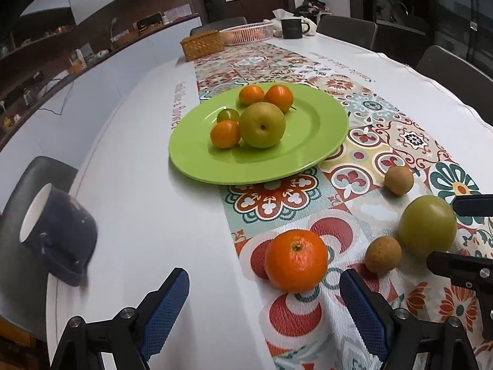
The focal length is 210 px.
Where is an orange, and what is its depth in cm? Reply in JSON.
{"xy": [296, 261], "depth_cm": 11.7}
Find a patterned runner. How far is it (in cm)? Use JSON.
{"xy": [338, 354], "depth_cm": 10.9}
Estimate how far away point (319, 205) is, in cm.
17.4
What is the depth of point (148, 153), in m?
0.27
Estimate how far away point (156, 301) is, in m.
0.08
